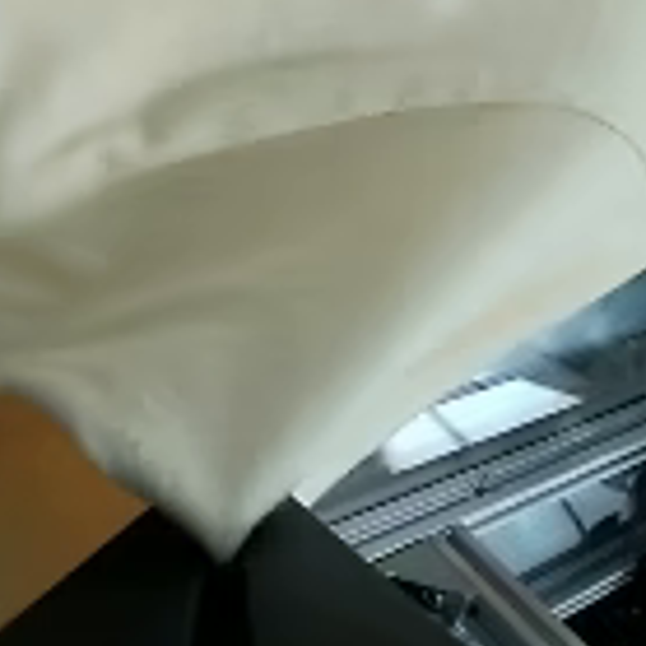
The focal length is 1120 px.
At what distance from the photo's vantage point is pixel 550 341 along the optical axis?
0.427 metres

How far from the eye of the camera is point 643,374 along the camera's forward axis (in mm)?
512

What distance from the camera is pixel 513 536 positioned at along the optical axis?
1.683ft

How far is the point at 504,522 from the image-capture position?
488 millimetres

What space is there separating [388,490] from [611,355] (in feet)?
0.386

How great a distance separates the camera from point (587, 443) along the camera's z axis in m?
0.506

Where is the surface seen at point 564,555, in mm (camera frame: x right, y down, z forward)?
(122, 118, 577)

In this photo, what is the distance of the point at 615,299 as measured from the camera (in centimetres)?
43.8

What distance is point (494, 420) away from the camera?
0.438 meters

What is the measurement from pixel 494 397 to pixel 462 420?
0.61 inches

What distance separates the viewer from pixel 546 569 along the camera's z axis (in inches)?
22.46

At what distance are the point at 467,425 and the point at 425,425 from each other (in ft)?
0.088

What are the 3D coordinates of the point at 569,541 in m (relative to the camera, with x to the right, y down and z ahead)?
(0.122, 0.108, 0.566)

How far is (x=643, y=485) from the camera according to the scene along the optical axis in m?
0.582

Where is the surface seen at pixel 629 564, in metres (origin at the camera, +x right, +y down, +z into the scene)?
(0.176, 0.140, 0.663)
